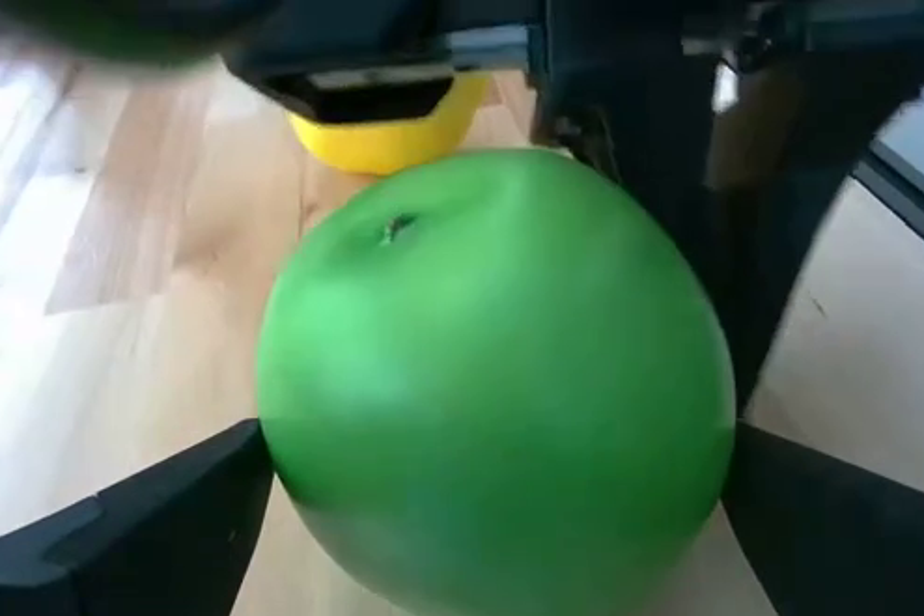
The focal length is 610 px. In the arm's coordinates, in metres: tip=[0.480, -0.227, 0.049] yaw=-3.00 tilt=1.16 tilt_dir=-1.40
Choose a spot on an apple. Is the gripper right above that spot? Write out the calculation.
Apple: pixel (493, 374)
Going straight down, the gripper lands at: (497, 448)
Error right in the image ~ -0.001 m
Error up in the image ~ -0.014 m, after correcting for the viewing angle (in raw pixels, the point is above the landing spot)
Image right, in the arm's axes = (cos(yaw), sin(yaw)) = (cos(-3.00), sin(-3.00)) = (-0.990, -0.141)
Image up, in the arm's axes = (-sin(yaw), cos(yaw)) = (0.141, -0.990)
Move = error right * image right + error up * image up = -0.001 * (-0.990, -0.141) + (-0.014) * (0.141, -0.990) = (-0.001, 0.014) m
Target = tip + move = (0.480, -0.227) + (-0.001, 0.014) = (0.479, -0.213) m
Length of the move = sqrt((-0.001)**2 + 0.014**2) = 0.014 m
Lined up (within 0.02 m)? 0.014 < 0.02, so yes
